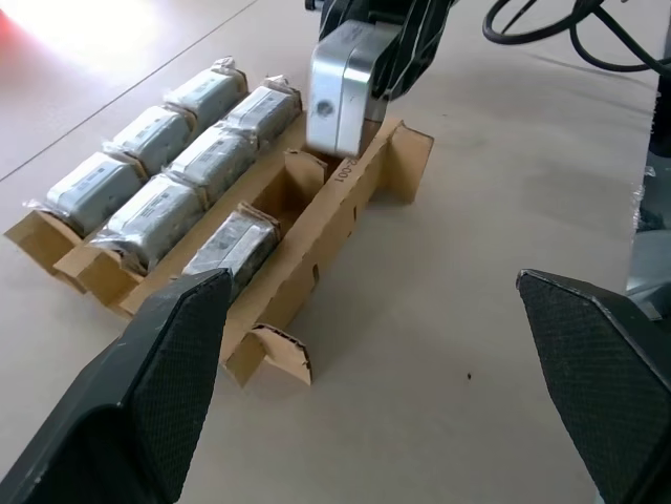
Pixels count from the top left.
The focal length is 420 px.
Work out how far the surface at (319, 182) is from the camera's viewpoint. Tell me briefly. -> Somewhere near 23.2 cm.
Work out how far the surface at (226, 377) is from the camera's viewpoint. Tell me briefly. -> The surface at (226, 377) sits about 19.8 cm away.
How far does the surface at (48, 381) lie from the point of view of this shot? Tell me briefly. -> 19.4 cm, roughly.
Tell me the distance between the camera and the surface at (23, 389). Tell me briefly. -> 19.2 cm, roughly.
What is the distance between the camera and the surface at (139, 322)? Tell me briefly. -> Depth: 7.1 cm.
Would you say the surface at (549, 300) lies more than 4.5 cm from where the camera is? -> Yes
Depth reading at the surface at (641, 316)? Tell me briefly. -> Looks like 7.0 cm.
